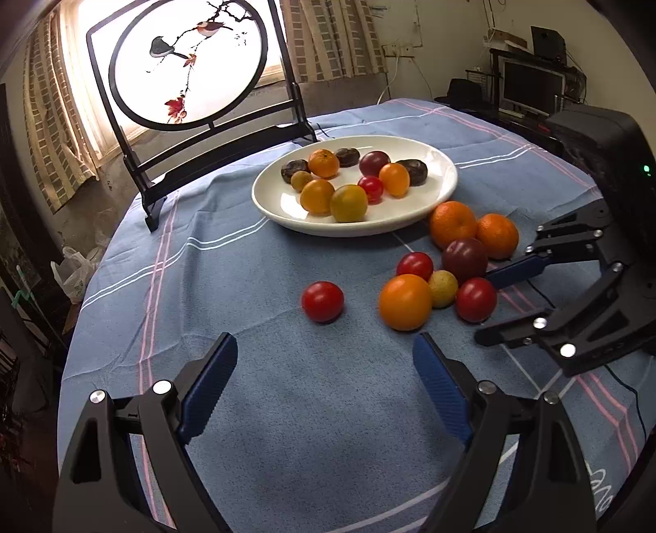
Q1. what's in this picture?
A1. robot grippers reach over a table with a blue cloth, where small round fruits and tomatoes sit on and beside a white oval plate.

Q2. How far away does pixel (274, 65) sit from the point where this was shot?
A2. 84.1cm

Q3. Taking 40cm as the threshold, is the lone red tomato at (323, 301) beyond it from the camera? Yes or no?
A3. no

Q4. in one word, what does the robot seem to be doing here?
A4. sorting

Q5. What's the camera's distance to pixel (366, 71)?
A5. 82.1cm

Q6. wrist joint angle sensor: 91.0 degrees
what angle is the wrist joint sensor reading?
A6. the wrist joint sensor reads 91.0 degrees.

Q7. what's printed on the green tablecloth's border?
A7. the tablecloth is actually blue, with white and pink lines on it.

